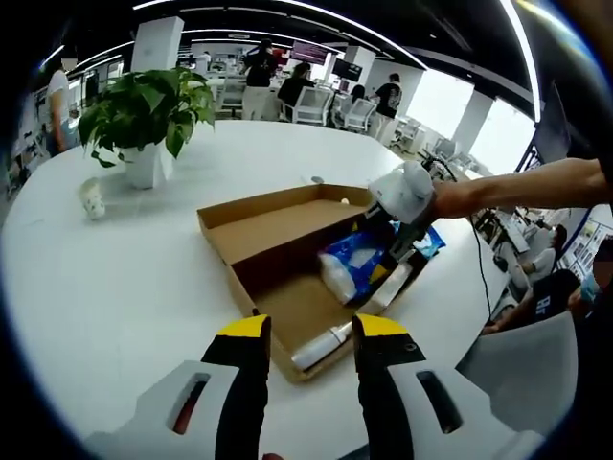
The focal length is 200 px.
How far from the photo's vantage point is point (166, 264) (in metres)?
0.276

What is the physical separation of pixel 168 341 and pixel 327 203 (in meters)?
0.407

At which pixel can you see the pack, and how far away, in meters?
(352,260), 0.320 meters

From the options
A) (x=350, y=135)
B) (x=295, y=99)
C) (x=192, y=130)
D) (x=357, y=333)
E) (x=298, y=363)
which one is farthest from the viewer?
(x=295, y=99)

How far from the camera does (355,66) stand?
2913 millimetres

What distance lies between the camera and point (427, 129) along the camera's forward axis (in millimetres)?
4138

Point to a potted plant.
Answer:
(144, 109)

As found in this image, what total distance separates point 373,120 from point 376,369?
4012 mm

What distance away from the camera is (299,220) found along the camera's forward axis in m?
0.353

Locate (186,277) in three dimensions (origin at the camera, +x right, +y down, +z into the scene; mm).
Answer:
(-206, 80, 275)

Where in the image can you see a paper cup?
(92,199)

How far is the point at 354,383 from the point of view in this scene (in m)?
0.225

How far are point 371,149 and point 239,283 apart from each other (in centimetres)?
102.1

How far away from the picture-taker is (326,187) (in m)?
0.480

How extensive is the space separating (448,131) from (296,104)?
403.0 cm

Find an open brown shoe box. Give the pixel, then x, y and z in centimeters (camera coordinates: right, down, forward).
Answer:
(287, 224), at (-4.4, -0.6, 34.0)

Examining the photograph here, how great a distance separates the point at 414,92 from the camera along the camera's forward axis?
4.264 m

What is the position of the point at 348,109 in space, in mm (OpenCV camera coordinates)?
(559, -1921, 2854)

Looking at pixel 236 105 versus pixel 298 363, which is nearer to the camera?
pixel 298 363

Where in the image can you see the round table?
(115, 279)

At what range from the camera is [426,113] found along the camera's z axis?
419.1 centimetres
